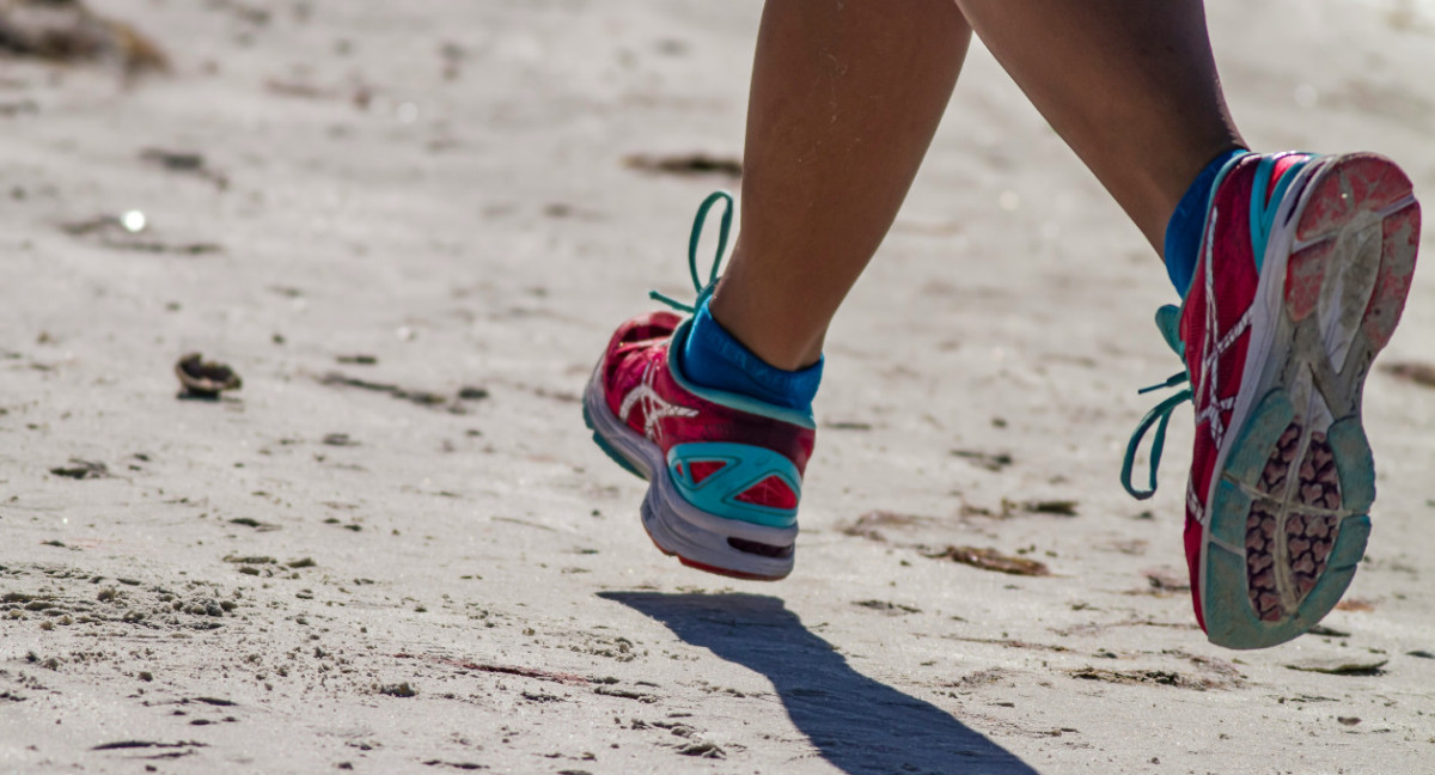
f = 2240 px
Give me the width of the pink running shoe near (1286,385), please.
[A] 9 centimetres
[B] 5 centimetres
[C] 3 centimetres
[D] 17 centimetres

[A]

The pink running shoe near (1286,385): how long?
[A] 25 centimetres
[B] 90 centimetres
[C] 47 centimetres

[A]

For this image, determine the depth of the teal shoelace near (1160,409).
[A] 128 centimetres
[B] 251 centimetres

[A]

